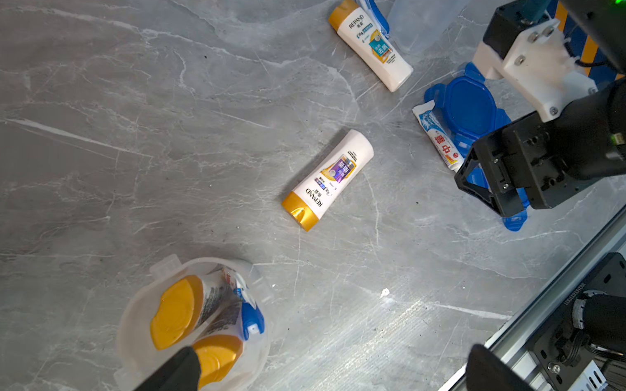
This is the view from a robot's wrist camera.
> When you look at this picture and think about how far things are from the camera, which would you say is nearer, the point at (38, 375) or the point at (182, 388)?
point at (182, 388)
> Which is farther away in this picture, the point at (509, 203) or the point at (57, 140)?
point at (57, 140)
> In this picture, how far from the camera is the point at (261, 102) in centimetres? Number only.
33.6
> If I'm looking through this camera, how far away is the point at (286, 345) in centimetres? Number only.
29.2
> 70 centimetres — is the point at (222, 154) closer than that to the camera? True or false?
true
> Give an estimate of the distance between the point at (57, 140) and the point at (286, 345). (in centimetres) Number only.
30.3
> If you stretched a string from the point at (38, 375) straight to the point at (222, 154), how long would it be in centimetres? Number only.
24.9
